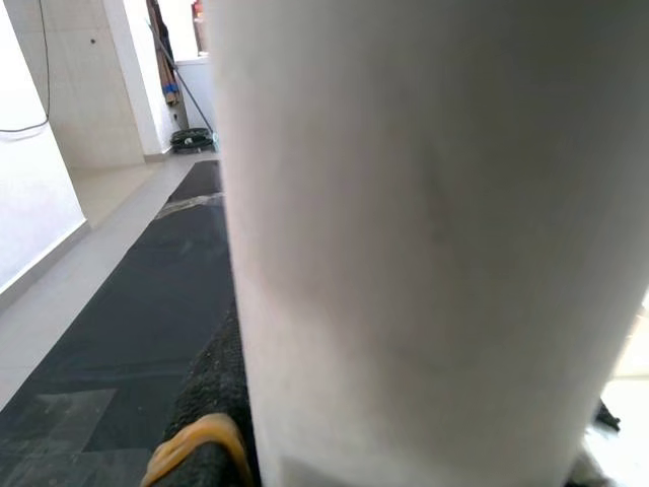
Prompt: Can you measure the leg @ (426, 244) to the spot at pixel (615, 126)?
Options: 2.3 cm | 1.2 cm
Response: 2.3 cm

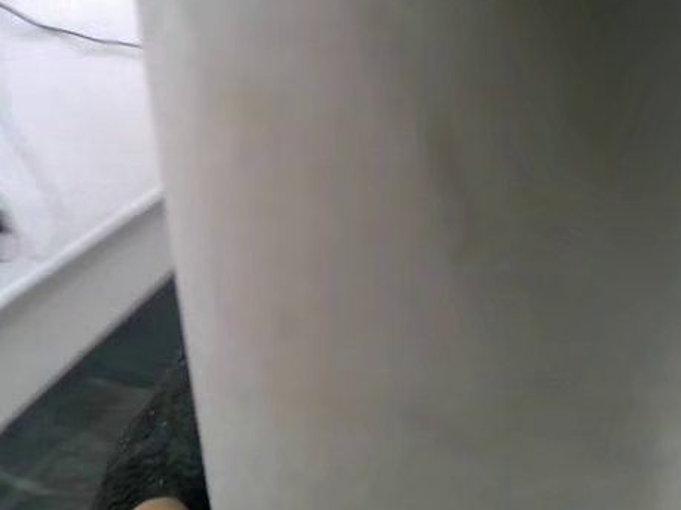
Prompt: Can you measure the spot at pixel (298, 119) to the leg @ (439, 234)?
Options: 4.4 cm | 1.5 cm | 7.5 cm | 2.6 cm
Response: 1.5 cm

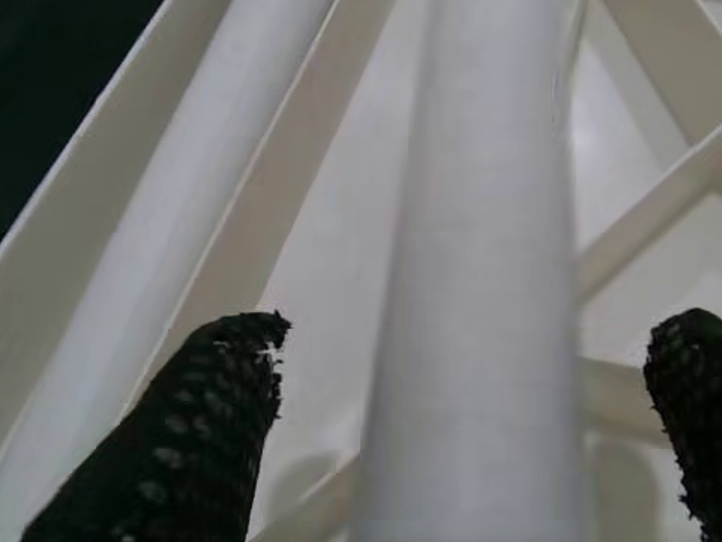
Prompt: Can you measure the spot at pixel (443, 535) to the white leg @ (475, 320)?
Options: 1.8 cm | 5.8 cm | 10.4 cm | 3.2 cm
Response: 3.2 cm

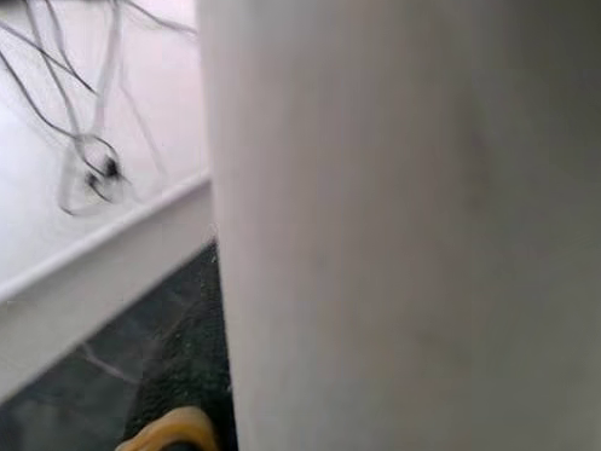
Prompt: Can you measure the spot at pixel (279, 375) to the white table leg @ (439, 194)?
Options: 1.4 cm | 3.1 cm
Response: 3.1 cm

